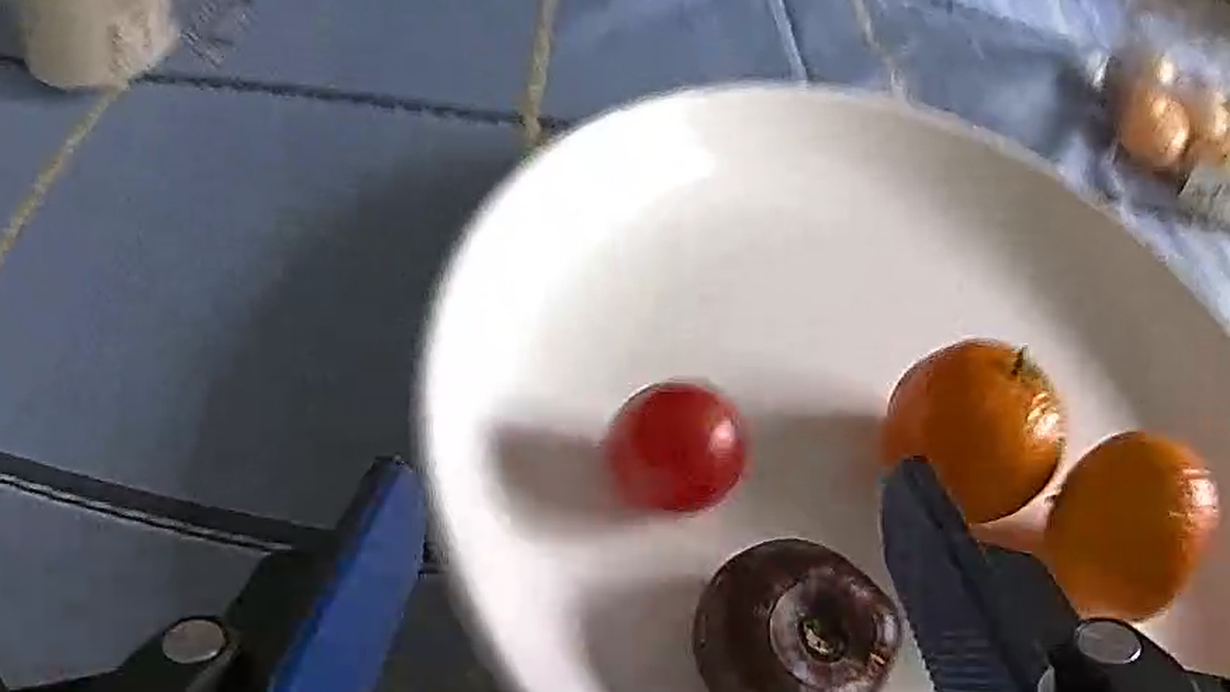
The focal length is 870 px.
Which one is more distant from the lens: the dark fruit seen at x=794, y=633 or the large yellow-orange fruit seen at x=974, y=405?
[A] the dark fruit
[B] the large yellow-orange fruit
B
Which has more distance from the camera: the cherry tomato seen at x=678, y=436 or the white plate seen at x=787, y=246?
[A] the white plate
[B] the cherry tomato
A
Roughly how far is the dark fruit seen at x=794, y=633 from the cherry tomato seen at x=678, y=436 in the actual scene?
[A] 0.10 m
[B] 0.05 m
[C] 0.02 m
B
